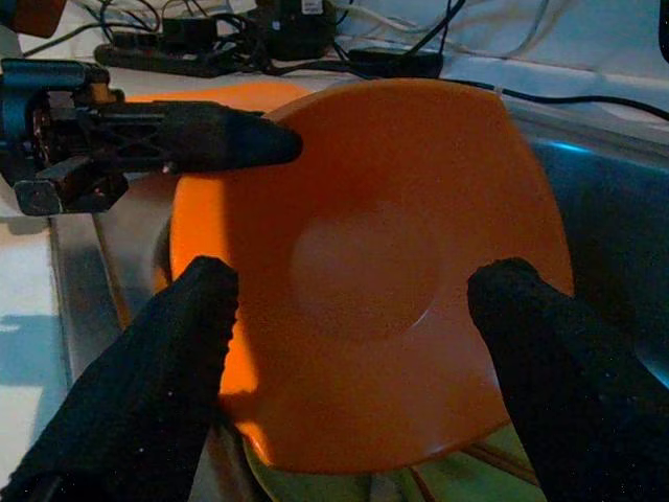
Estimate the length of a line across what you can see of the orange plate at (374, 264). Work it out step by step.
True span ~ 16.9 cm
Opposite edges: (312, 95), (443, 451)
Span in pixels = sqrt((443 - 312)**2 + (451 - 95)**2) = 379 px
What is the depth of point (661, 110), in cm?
33.6
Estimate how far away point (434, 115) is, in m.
0.197
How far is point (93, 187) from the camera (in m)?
0.169
